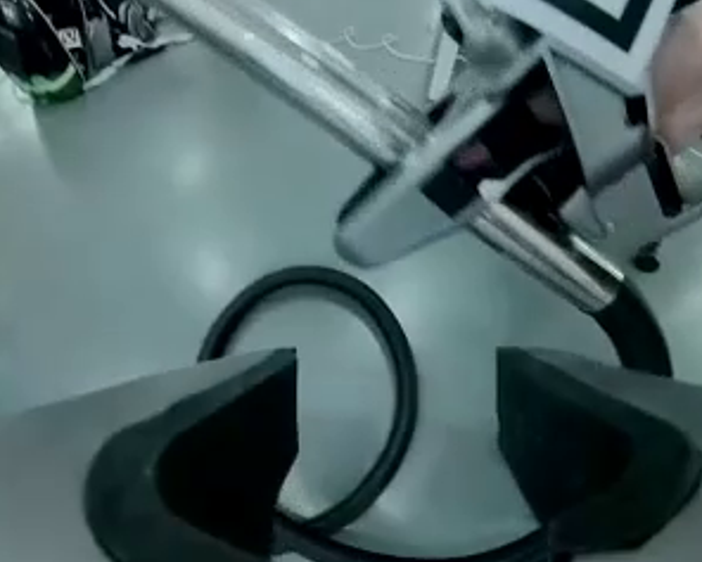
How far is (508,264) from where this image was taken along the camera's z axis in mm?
782

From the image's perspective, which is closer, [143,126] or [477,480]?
[477,480]

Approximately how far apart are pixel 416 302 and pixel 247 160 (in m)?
0.567

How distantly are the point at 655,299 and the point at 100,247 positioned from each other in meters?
1.333

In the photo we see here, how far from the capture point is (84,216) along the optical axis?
31.24 inches

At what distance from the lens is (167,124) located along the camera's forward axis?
0.956 m

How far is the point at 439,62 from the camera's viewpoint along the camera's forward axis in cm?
94.4

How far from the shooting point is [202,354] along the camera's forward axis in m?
0.661

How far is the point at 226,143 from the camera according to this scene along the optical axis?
929 mm

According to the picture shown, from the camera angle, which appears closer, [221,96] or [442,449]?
[442,449]

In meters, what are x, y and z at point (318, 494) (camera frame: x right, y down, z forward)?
(-0.056, 0.349, 0.579)

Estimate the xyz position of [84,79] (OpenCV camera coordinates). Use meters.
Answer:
(-0.963, -0.629, 0.985)

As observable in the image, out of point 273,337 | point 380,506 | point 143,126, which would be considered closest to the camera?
point 380,506

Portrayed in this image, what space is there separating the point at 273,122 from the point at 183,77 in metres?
0.445

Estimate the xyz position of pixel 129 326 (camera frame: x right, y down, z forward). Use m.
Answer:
(-0.438, 0.106, 0.690)

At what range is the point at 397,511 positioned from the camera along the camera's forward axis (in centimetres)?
56.7

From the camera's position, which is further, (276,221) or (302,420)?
(276,221)

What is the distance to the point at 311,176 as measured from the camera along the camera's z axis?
2.907 feet

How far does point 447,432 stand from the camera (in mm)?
623

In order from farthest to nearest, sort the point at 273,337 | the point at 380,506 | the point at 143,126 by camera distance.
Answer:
the point at 143,126
the point at 273,337
the point at 380,506

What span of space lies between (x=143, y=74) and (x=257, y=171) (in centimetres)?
70.8

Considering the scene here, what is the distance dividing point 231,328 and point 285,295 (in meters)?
0.123

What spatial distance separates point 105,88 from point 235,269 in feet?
3.026
